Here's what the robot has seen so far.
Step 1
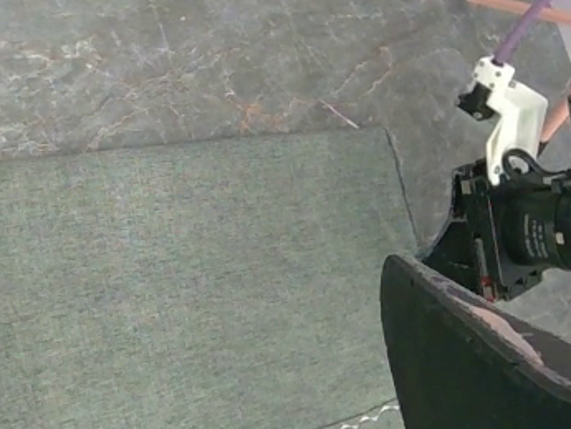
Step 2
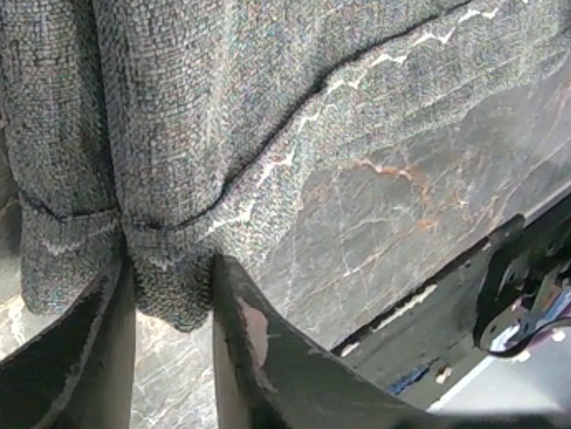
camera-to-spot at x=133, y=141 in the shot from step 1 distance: 49.6 centimetres
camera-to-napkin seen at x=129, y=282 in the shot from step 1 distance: 46.8 centimetres
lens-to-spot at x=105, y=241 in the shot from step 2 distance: 15.3 centimetres
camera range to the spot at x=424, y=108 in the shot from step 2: 24.8 centimetres
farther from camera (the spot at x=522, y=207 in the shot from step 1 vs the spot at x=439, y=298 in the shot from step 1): The spot at x=522, y=207 in the shot from step 1
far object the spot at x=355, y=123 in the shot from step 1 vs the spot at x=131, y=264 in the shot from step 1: The spot at x=355, y=123 in the shot from step 1
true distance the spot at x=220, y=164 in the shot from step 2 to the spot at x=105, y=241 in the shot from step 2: 3.0 centimetres
